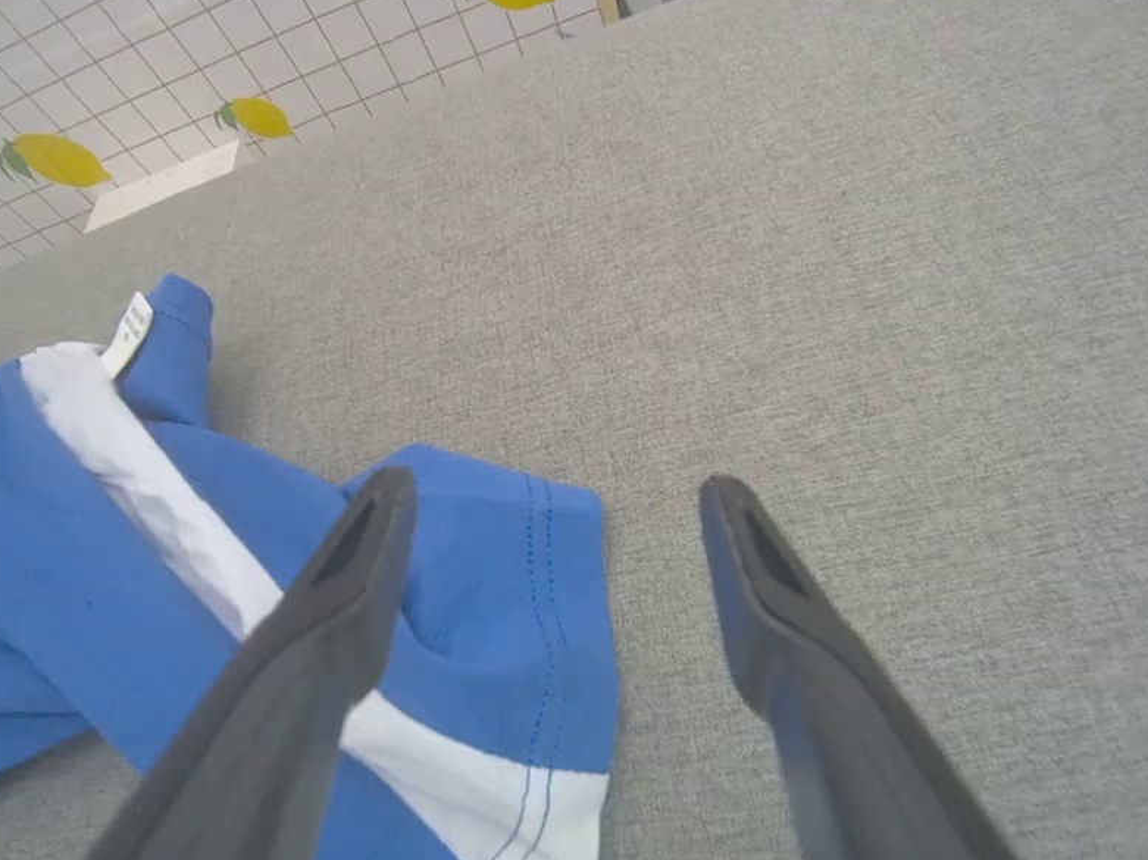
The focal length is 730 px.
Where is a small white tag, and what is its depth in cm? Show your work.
Pixel: (135, 322)
Edges: (107, 374), (146, 302)
Apparent span = √((146 − 107)² + (374 − 302)²) = 82 px
Actual span ≈ 2.7 cm
Distance = focal length × actual span ÷ apparent span = 730 × 2.7 ÷ 82 = 24.0 cm
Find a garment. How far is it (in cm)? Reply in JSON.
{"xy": [24, 572], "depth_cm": 19.0}
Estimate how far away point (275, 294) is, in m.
0.300
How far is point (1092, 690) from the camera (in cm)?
14.5
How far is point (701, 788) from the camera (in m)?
0.158
